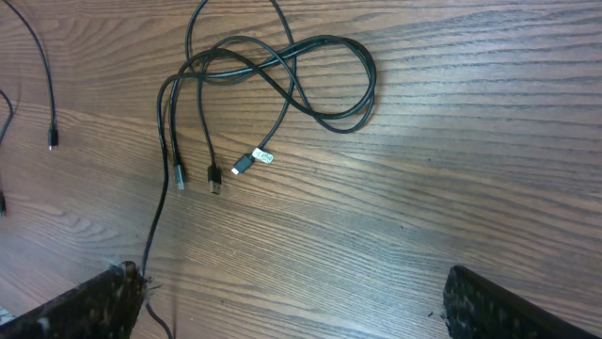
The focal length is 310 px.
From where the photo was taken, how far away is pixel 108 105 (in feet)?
1.32

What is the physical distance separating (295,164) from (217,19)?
172 mm

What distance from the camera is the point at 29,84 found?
476 millimetres

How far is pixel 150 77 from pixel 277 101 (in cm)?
17.6

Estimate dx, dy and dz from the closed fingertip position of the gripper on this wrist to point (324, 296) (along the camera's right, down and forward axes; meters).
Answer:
(0.026, 0.094, 0.211)

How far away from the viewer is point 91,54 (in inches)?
15.95

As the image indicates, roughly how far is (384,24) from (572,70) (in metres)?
0.13

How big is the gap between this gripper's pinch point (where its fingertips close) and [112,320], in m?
0.05

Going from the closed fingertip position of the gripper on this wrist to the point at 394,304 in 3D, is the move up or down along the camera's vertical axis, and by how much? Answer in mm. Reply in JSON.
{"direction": "down", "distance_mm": 89}

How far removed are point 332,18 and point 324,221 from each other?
185 mm

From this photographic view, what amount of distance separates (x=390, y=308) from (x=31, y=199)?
598 mm

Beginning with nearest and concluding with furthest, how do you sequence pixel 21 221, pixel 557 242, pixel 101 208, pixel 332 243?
pixel 557 242 → pixel 332 243 → pixel 101 208 → pixel 21 221

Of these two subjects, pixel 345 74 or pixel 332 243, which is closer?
pixel 345 74

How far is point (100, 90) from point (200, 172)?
196 millimetres

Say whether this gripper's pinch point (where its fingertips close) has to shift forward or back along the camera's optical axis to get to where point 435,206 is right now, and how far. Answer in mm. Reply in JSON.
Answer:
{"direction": "forward", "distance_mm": 156}

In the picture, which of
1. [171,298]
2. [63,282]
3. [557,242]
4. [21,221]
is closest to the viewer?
[557,242]

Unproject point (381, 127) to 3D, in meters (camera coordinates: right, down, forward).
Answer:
(0.071, -0.034, 0.260)

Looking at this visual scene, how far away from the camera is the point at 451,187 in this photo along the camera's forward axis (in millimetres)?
244

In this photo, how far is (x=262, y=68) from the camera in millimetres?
298

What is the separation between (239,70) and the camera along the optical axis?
1.004 ft

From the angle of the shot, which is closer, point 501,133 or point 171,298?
point 501,133

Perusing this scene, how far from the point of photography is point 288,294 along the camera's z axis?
0.32 metres

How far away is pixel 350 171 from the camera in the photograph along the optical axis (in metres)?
0.28

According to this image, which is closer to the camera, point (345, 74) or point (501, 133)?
point (501, 133)

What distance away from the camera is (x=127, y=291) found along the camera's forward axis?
8.5 centimetres

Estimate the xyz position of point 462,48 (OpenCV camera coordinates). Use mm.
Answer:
(123, -90, 228)

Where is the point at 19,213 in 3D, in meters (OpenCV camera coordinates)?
(-0.500, 0.081, 0.542)
